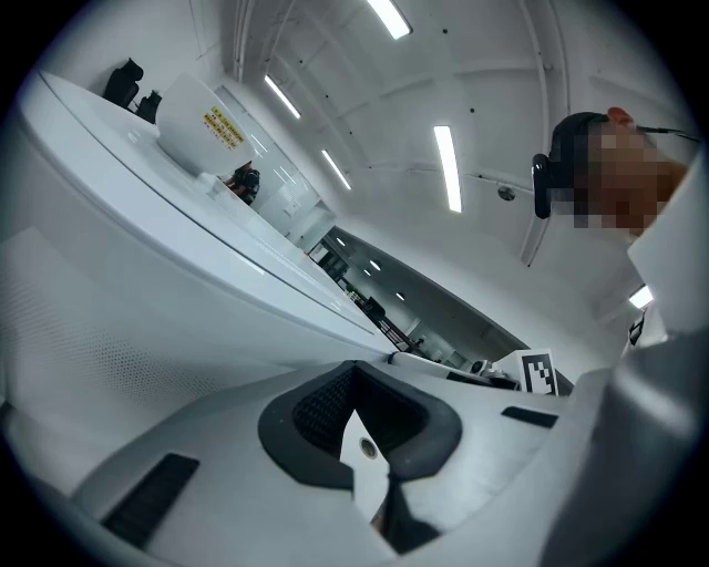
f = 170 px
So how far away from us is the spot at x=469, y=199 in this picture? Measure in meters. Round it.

Around 2.37 meters

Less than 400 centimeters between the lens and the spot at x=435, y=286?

Yes

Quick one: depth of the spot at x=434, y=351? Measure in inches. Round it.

Around 153 inches

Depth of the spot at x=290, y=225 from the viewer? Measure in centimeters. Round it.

Around 478 centimeters

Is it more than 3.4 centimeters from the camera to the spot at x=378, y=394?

Yes

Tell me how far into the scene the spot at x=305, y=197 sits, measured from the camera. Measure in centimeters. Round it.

Around 461 centimeters

